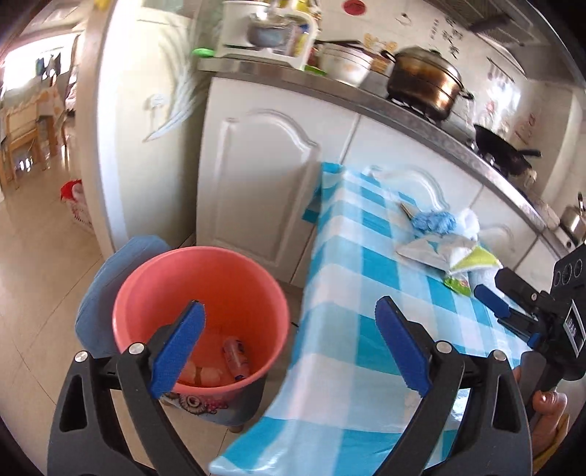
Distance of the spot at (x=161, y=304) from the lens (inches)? 11.7 inches
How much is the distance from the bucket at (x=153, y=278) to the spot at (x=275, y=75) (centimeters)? 49.5 centimeters
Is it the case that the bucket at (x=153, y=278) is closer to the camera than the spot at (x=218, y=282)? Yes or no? yes
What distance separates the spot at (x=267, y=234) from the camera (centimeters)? 72.9 centimeters
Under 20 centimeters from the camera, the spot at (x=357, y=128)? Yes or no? no
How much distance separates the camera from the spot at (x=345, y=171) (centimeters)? 50.8 centimeters
